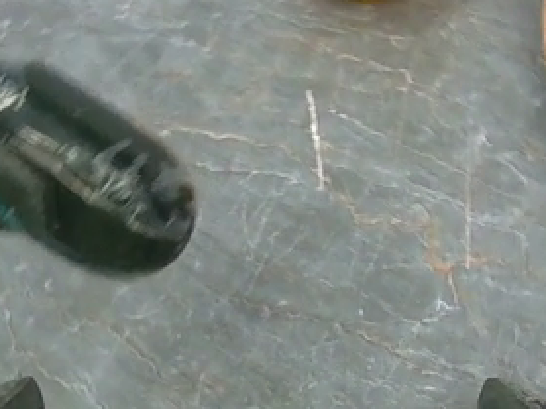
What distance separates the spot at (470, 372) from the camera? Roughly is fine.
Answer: Approximately 0.35 m.
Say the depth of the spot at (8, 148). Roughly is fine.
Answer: 0.17 m, roughly.
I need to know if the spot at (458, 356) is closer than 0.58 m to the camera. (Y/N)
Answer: Y
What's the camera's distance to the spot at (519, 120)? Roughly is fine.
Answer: Roughly 0.42 m from the viewpoint.
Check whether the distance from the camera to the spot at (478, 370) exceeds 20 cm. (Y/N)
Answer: Y
